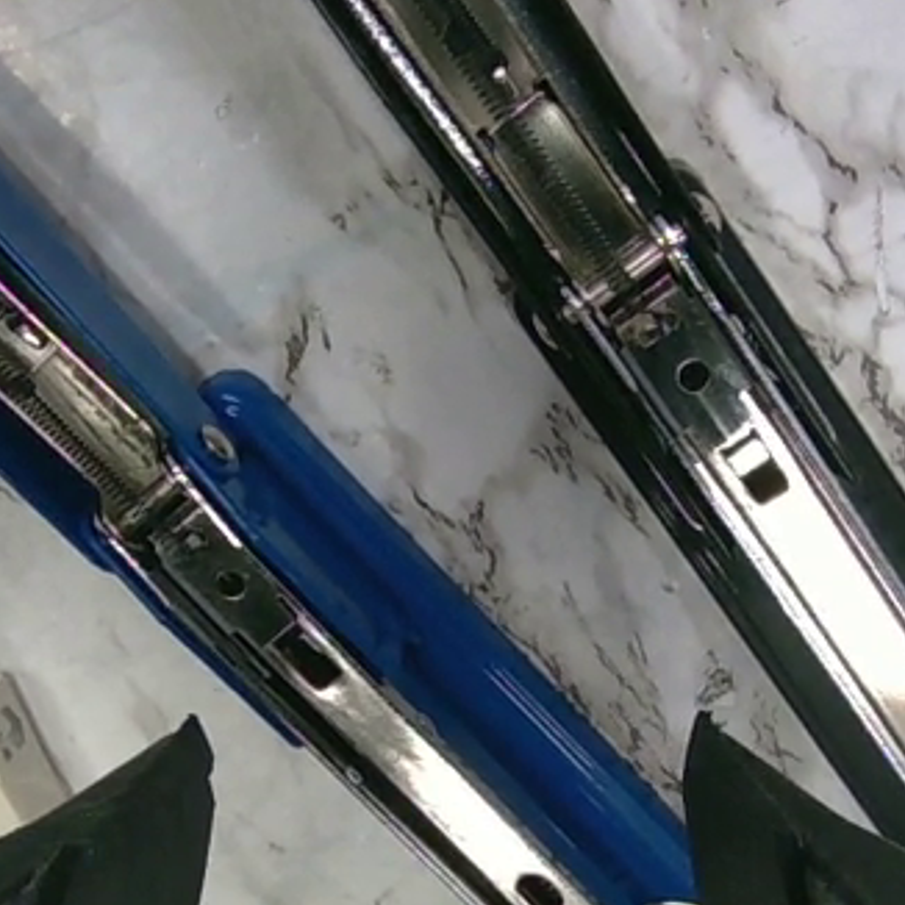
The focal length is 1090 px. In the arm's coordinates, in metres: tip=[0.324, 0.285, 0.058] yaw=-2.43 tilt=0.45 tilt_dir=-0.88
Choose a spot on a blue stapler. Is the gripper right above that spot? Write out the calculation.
Blue stapler: pixel (190, 489)
Going straight down, the gripper lands at: (449, 672)
Error right in the picture ≈ -0.034 m
Error up in the picture ≈ 0.033 m
Picture right, in the arm's axes = (cos(yaw), sin(yaw)) = (cos(-2.43), sin(-2.43)) = (-0.757, -0.653)
Picture up, in the arm's axes = (-sin(yaw), cos(yaw)) = (0.653, -0.757)
Move = error right · picture right + error up · picture up = -0.034 · (-0.757, -0.653) + 0.033 · (0.653, -0.757) = (0.047, -0.003) m
Goal = tip + move = (0.324, 0.285) + (0.047, -0.003) = (0.371, 0.282) m
Distance to move = √(0.047² + (-0.003)²) = 0.047 m
Lined up (within 0.02 m)? 0.047 ≥ 0.02, so no
